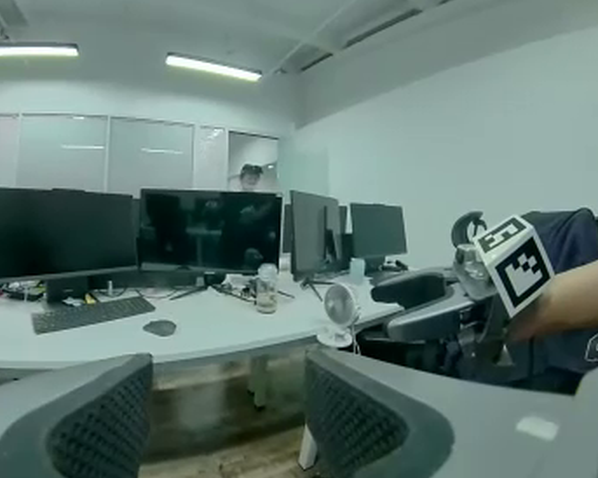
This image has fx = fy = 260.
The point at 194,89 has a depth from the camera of eleven feet.
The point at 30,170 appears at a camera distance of seven feet.
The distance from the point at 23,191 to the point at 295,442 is five feet.
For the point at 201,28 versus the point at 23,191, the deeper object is the point at 201,28.
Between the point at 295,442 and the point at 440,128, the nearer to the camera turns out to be the point at 295,442.
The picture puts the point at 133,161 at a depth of ten feet.
